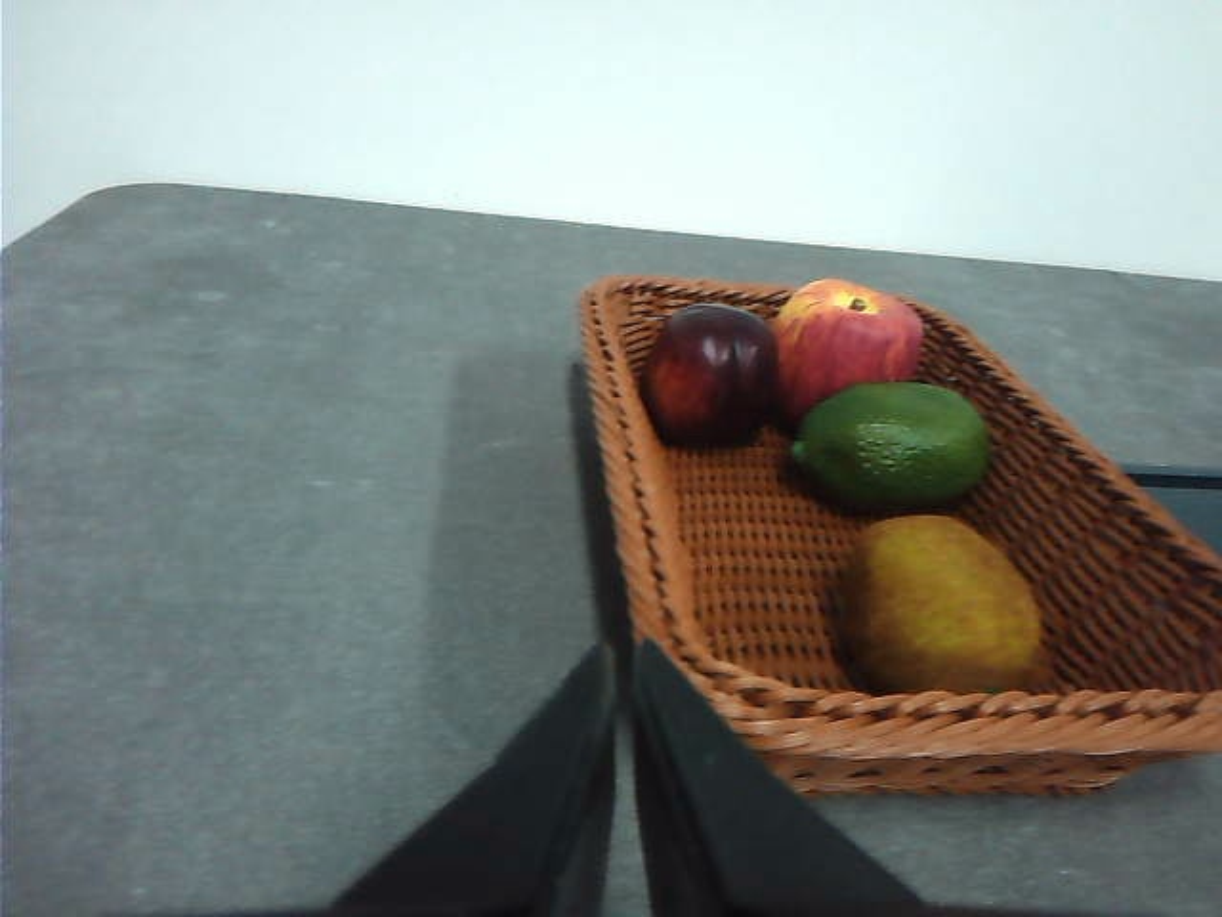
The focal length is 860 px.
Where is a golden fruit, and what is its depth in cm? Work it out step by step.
Location: (940, 604)
Opposite edges: (839, 603), (1037, 603)
Span in pixels = 1037 − 839 = 198 px
Physical span ≈ 6.1 cm
Distance = focal length × physical span / span in pixels = 860 × 6.1 / 198 = 26.5 cm
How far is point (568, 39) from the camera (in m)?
0.636
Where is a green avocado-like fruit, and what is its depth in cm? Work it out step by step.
Location: (892, 444)
Opposite edges: (791, 448), (988, 448)
Span in pixels = 988 − 791 = 197 px
Physical span ≈ 7.9 cm
Distance = focal length × physical span / span in pixels = 860 × 7.9 / 197 = 34.5 cm
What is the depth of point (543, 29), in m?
0.631
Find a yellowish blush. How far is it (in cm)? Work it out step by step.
Location: (816, 300)
Opposite edges: (785, 304), (878, 292)
Span in pixels = √((878 − 785)² + (304 − 292)²) = 94 px
Physical span ≈ 4.5 cm
Distance = focal length × physical span / span in pixels = 860 × 4.5 / 94 = 41.2 cm
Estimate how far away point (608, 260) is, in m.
0.644
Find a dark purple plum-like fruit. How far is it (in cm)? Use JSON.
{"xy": [707, 375], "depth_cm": 37.4}
